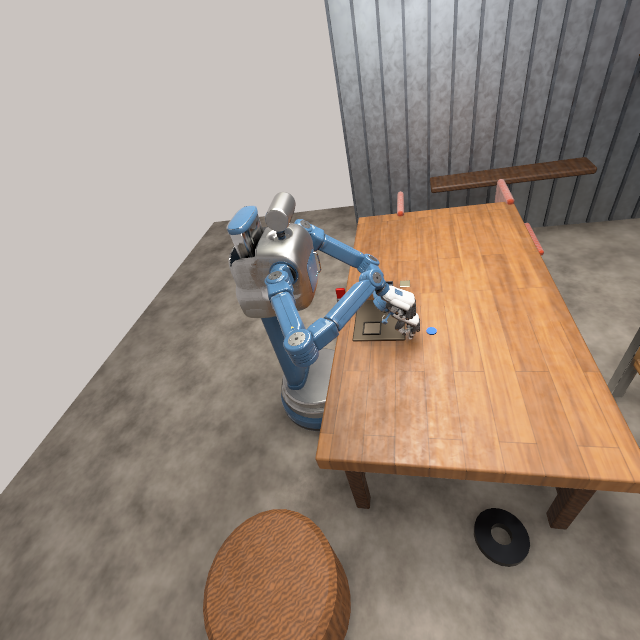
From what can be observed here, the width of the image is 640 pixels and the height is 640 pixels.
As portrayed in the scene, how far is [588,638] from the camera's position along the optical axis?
152.5 cm

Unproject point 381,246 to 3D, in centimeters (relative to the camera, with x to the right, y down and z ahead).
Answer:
(47.8, -57.1, 272.5)

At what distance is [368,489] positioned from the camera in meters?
2.042

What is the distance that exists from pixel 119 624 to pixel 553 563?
2.299 meters

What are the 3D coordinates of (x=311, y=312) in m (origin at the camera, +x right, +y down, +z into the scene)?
(-0.086, -0.076, 3.535)

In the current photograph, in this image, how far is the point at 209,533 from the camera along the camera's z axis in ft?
7.099

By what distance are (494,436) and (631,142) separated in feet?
11.160

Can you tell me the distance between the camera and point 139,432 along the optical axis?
2.852 metres

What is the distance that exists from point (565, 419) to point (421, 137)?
2.939 metres

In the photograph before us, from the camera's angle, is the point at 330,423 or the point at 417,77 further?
the point at 417,77

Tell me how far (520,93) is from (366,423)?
3.224m

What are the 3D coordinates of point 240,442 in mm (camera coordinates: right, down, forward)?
(-588, 907, 2594)

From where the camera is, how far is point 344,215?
4.970 m

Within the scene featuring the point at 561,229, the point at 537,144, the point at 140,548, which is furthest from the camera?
the point at 561,229

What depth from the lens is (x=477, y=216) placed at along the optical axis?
108.87 inches

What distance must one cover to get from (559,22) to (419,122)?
1178mm

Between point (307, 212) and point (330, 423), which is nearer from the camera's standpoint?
point (330, 423)

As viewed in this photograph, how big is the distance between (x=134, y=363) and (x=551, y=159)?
14.863ft

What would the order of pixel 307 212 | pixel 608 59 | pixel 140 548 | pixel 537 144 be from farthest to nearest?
pixel 307 212 → pixel 537 144 → pixel 608 59 → pixel 140 548

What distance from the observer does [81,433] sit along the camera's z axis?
9.738ft

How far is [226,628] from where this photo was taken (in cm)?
141.7

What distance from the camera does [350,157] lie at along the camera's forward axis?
3.653 metres
